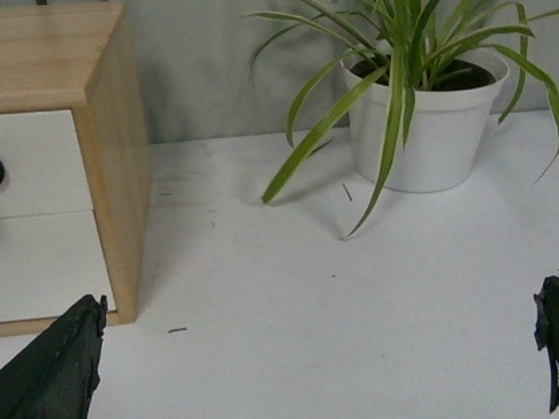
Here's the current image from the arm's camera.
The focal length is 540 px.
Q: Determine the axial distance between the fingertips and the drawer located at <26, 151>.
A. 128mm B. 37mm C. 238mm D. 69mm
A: C
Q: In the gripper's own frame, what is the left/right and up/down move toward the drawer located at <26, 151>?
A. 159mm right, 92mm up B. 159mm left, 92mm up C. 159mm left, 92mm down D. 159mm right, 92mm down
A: C
